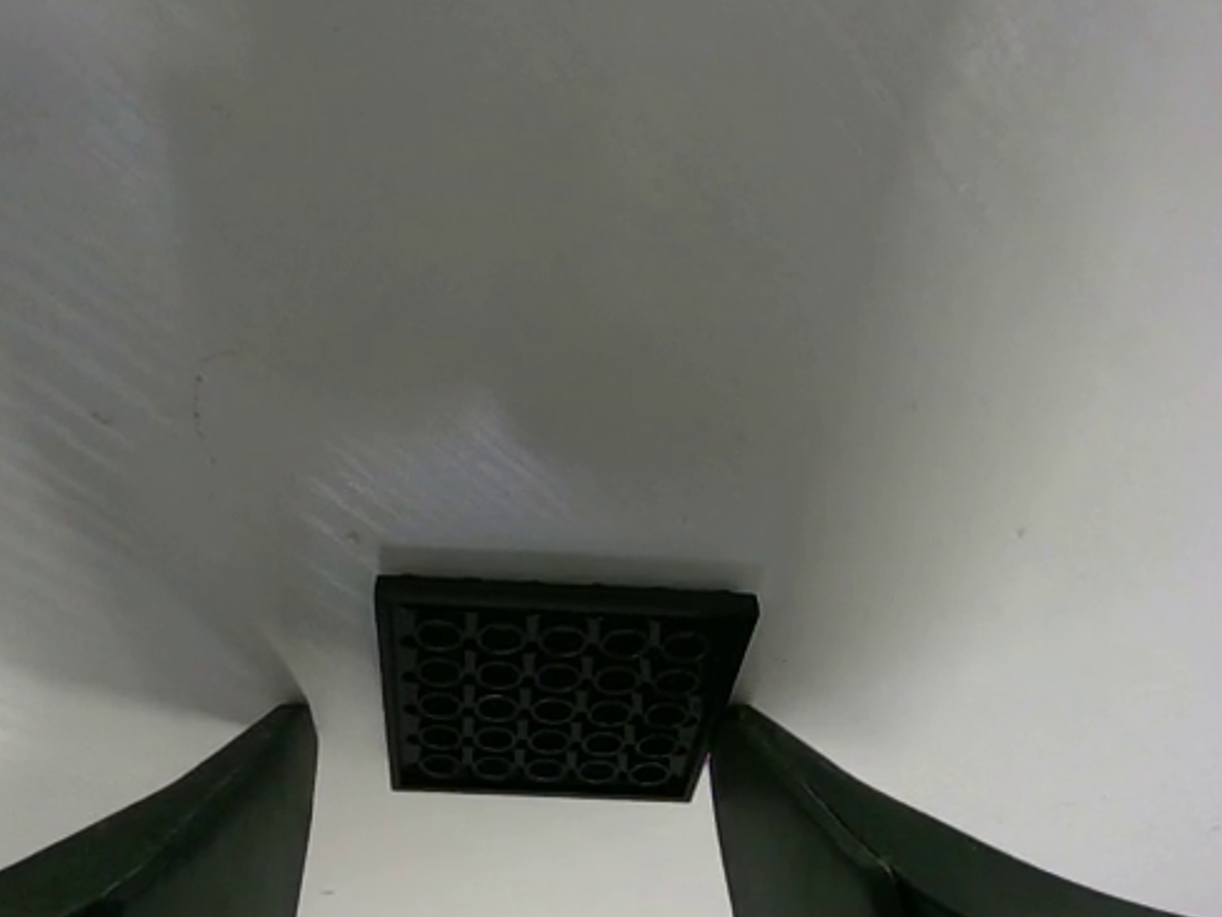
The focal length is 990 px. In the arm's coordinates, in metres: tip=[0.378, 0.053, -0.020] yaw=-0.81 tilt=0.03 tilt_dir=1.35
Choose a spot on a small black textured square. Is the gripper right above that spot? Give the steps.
Small black textured square: pixel (531, 688)
Going straight down, the gripper lands at: (512, 717)
Error right in the image ≈ 0.003 m
Error up in the image ≈ 0.014 m
Image right, in the arm's axes = (cos(yaw), sin(yaw)) = (cos(-0.81), sin(-0.81)) = (0.689, -0.724)
Image up, in the arm's axes = (-sin(yaw), cos(yaw)) = (0.724, 0.689)
Move = error right × image right + error up × image up = 0.003 × (0.689, -0.724) + 0.014 × (0.724, 0.689) = (0.012, 0.007) m
New position = tip + move = (0.378, 0.053) + (0.012, 0.007) = (0.390, 0.060) m
Length of the move = √(0.012² + 0.007²) = 0.014 m
Lined up (within 0.02 m)? 0.014 < 0.02, so yes
